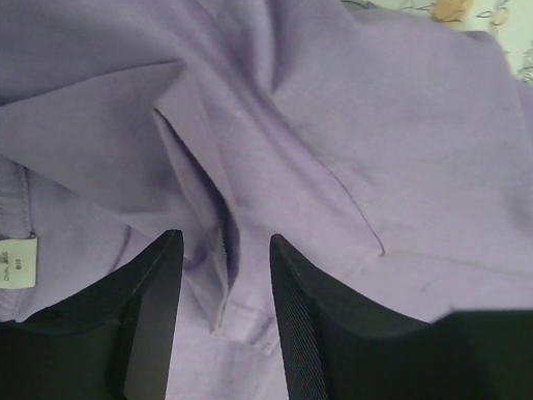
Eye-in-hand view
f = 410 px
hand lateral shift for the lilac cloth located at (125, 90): 3.3 cm to the left
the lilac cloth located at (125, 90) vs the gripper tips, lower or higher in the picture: higher
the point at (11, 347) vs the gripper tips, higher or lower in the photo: lower
